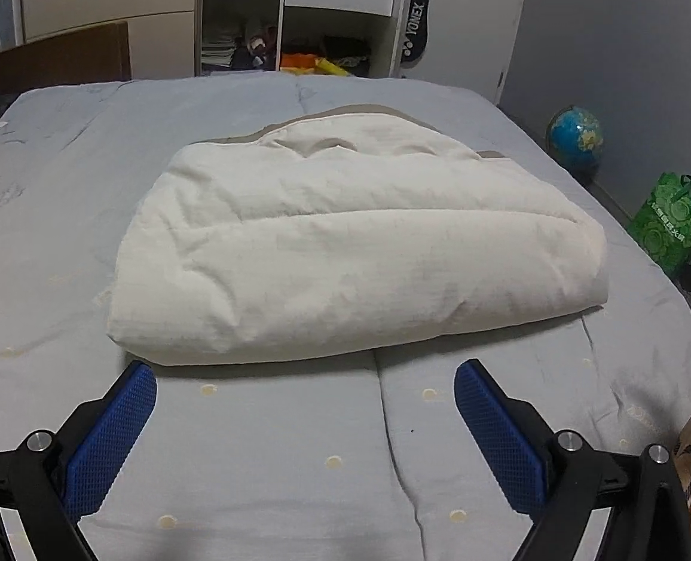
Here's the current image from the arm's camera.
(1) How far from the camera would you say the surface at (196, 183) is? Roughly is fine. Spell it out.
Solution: thirty-one centimetres
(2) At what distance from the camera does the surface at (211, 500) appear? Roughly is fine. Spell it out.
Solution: twenty-one centimetres
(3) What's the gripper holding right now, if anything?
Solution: nothing, jaws are open and empty
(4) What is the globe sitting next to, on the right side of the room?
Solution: the grey wall
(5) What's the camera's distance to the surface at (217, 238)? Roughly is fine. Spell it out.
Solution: twenty-seven centimetres
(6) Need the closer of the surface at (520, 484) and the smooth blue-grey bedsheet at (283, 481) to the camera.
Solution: the surface at (520, 484)
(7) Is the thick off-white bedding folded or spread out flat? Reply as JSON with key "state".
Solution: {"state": "folded"}
